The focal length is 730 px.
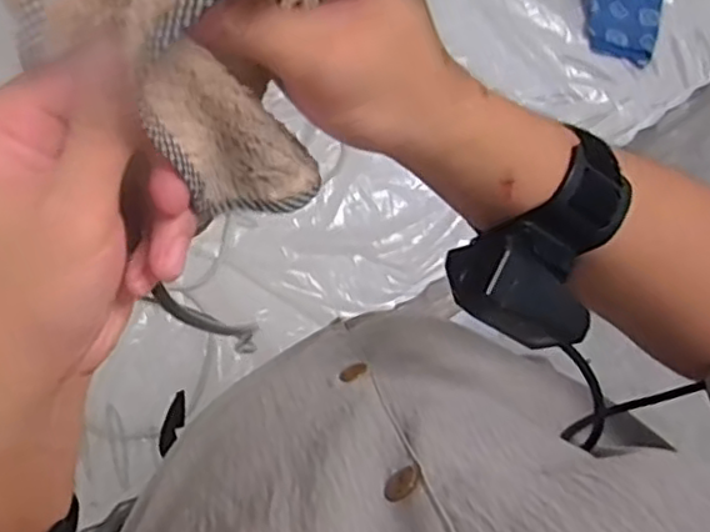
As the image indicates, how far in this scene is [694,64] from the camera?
1202 millimetres

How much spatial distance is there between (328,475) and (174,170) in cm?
15.0

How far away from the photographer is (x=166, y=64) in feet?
0.73

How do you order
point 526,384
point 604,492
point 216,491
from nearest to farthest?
point 604,492
point 216,491
point 526,384

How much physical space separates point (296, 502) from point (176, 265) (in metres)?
0.12

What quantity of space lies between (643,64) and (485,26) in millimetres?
260

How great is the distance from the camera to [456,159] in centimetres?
28.5

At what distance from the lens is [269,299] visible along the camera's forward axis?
1.08m

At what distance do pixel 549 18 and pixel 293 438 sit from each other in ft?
3.40

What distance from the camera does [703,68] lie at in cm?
120.6

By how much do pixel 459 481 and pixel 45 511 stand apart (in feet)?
0.52

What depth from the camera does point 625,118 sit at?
1.18 metres

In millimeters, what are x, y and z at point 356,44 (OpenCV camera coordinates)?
(0, -71, 227)

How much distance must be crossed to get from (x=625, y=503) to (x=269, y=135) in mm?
178

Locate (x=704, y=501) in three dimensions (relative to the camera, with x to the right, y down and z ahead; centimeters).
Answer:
(11.9, 7.9, 26.6)

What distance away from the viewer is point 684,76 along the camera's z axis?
1199 mm

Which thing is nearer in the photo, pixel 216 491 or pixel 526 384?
pixel 216 491

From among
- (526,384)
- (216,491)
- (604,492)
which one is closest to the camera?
(604,492)

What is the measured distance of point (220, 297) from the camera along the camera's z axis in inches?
43.35

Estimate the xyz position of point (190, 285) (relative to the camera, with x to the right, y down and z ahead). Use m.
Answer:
(-0.251, 0.026, 1.101)

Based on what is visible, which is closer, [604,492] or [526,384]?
[604,492]

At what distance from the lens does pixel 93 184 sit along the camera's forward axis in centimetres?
23.0
